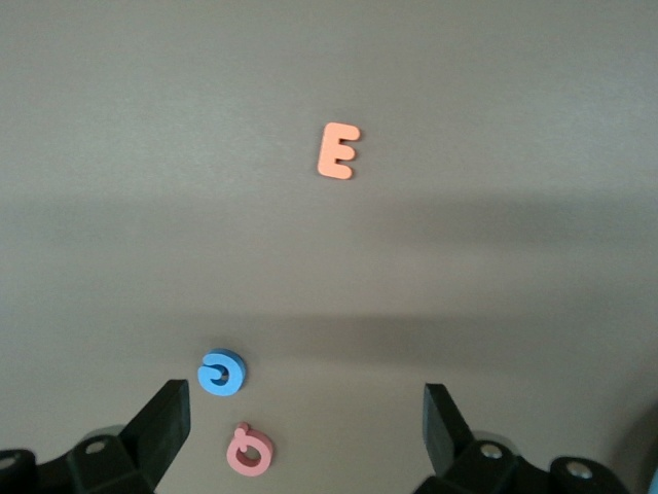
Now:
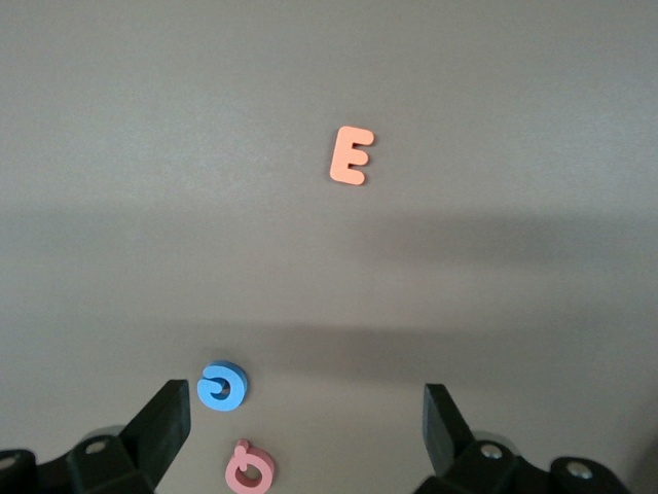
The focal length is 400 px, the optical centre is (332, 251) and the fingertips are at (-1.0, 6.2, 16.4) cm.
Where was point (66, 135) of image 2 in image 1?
[66, 136]
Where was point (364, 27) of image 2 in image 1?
[348, 25]
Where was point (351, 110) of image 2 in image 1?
[337, 107]
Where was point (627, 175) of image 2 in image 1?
[609, 163]
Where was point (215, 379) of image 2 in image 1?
[214, 366]
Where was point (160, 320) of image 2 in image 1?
[161, 311]
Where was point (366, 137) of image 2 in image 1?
[352, 132]
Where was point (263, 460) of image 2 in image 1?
[262, 441]
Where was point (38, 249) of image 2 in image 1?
[44, 245]
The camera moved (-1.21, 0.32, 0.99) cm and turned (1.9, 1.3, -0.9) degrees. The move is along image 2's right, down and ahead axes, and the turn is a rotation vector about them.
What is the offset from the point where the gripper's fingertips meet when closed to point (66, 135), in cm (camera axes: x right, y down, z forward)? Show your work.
In image 1: (66, 136)
Lens distortion: small
Corrected for the turn = (66, 136) rotated by (-1.9, -1.3, 0.9) degrees = (57, 144)
Parallax in x = 57 - 66 = -9 px, too small to triangulate
Estimated depth: about 24.9 cm
Right of the camera: about -16.8 cm
Down from the camera: about -7.3 cm
Offset = (right, down, depth) - fingertips = (-16.8, -7.3, 24.9) - (-1.0, 6.2, 16.4) = (-15.8, -13.5, 8.5) cm
Between the fingers? no
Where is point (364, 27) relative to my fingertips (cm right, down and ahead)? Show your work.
In image 1: (348, 25)
Lens distortion: small
Corrected for the turn = (348, 25) rotated by (-1.9, -1.3, 0.9) degrees = (342, 43)
Parallax in x = 342 - 364 = -22 px
Pixels from centre = 342 - 332 = 10 px
Depth = (focal length * move right - pixels from centre * move ahead) / parallax = (400 * (-1.21) - 10 * 0.99) / (-22) = (-484 - 9.9) / (-22) = -493.9 / (-22) = 22.4 cm
Right of the camera = (x - centre x) * depth / focal length = (364 - 332) * 22.4 / 400 = 1.8 cm
Down from the camera = (y - centre y) * depth / focal length = (27 - 251) * 22.4 / 400 = -12.5 cm
Offset = (right, down, depth) - fingertips = (1.8, -12.5, 22.4) - (-1.0, 6.2, 16.4) = (2.8, -18.7, 6.0) cm
Between the fingers? no
